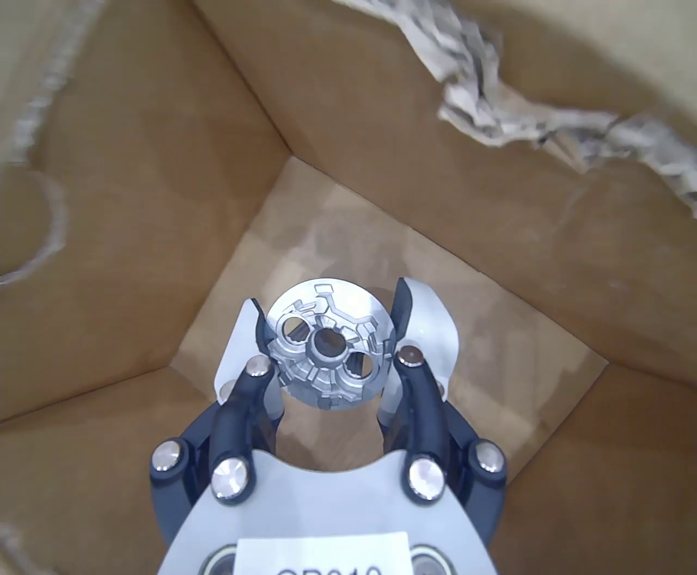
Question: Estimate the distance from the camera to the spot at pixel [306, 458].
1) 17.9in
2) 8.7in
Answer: 2

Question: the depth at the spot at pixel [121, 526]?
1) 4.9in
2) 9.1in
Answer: 1

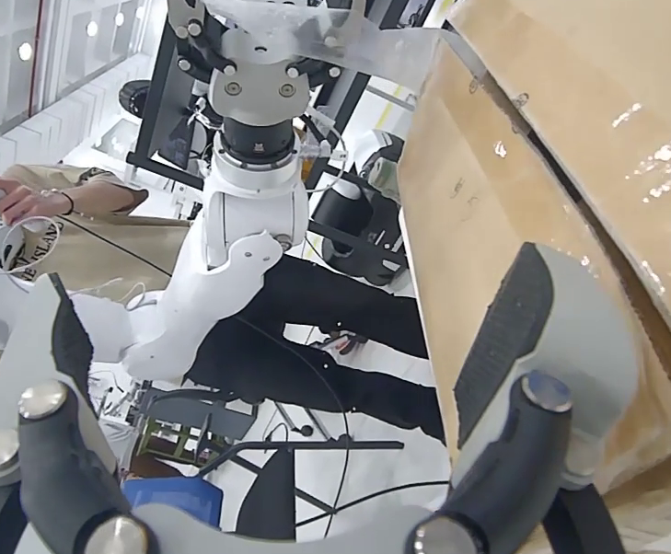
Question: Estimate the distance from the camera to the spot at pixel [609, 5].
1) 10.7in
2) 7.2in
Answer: 2

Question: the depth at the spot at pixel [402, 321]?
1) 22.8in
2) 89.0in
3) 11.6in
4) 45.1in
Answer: 4

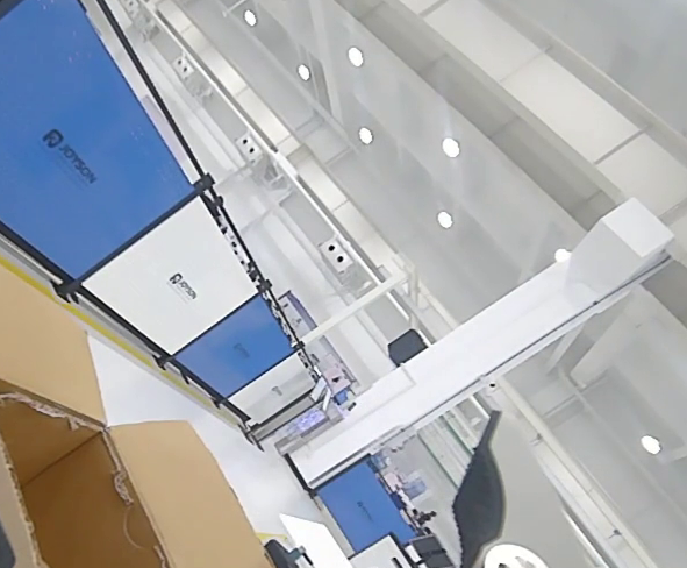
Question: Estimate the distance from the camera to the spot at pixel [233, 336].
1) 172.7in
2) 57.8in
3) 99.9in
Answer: 1

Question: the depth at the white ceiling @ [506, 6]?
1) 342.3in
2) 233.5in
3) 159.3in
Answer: 2

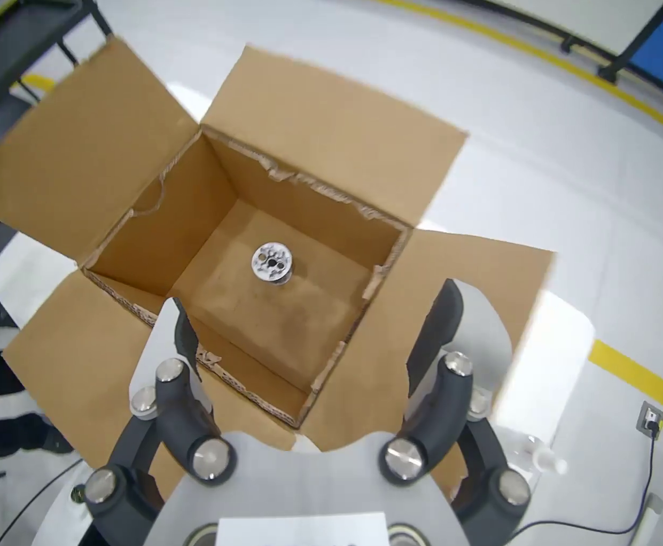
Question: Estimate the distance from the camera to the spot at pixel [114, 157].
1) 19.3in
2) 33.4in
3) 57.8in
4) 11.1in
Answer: 4

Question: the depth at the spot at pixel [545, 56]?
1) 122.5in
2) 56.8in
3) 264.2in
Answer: 2

